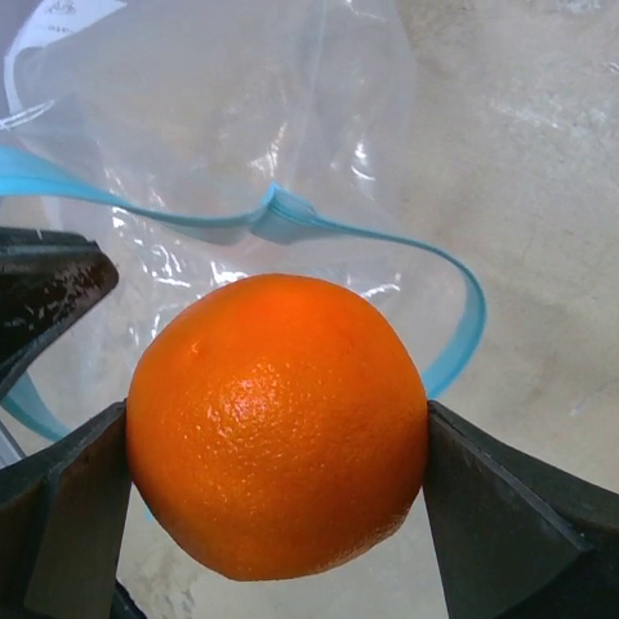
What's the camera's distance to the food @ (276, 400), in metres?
I'd say 0.114 m.
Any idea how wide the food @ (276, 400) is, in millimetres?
About 68 mm across.
